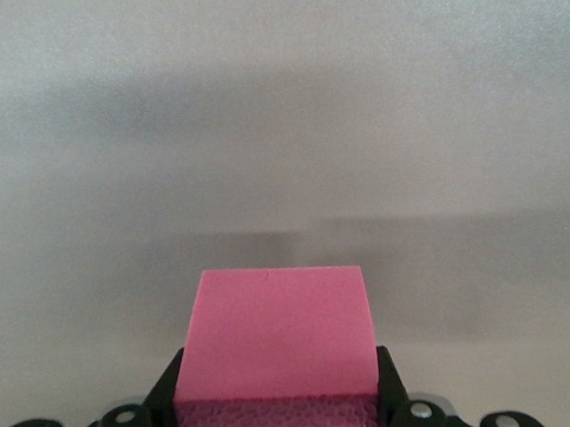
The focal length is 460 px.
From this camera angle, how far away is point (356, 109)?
211mm

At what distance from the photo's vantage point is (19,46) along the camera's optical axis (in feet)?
0.73

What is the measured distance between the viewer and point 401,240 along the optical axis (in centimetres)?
23.0

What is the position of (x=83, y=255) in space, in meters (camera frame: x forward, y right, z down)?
(0.258, -0.111, 0.023)

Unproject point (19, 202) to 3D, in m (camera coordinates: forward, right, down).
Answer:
(0.253, -0.142, -0.006)

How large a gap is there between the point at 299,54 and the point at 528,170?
12.1cm

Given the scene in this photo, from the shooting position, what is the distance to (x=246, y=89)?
0.21m

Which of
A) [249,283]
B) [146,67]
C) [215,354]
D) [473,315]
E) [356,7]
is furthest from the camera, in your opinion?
[473,315]

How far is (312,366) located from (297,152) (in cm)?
11.6

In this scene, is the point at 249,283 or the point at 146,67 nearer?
the point at 249,283

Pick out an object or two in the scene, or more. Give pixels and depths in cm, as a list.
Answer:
- red block [279, 350]: 13.7 cm

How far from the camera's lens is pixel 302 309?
152 millimetres

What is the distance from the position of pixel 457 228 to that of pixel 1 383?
290 millimetres

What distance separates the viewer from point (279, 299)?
157mm

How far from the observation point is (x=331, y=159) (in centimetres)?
22.1

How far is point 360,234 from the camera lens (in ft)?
0.76

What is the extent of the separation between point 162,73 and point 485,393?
24.3 cm

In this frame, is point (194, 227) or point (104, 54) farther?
point (194, 227)
